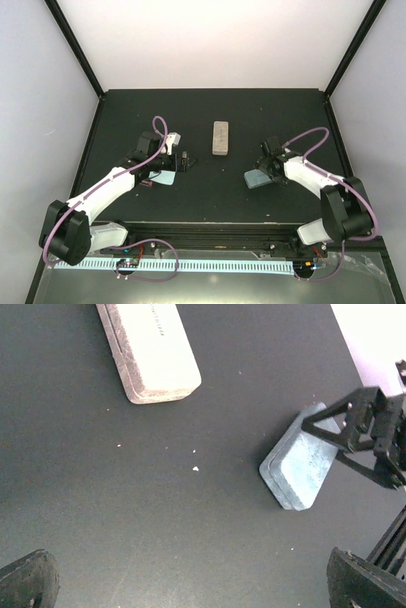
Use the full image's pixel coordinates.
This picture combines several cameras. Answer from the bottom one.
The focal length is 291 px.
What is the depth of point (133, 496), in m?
0.241
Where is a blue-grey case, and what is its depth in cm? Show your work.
Pixel: (300, 466)
Edges: (280, 438), (327, 473)
Apparent size = √((327 − 280)² + (473 − 438)²) = 59 px
Actual size ≈ 7.4 cm
Distance = focal length × actual size ÷ apparent size = 291 × 7.4 ÷ 59 = 36.5 cm
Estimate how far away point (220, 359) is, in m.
0.348
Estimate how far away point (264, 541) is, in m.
0.319
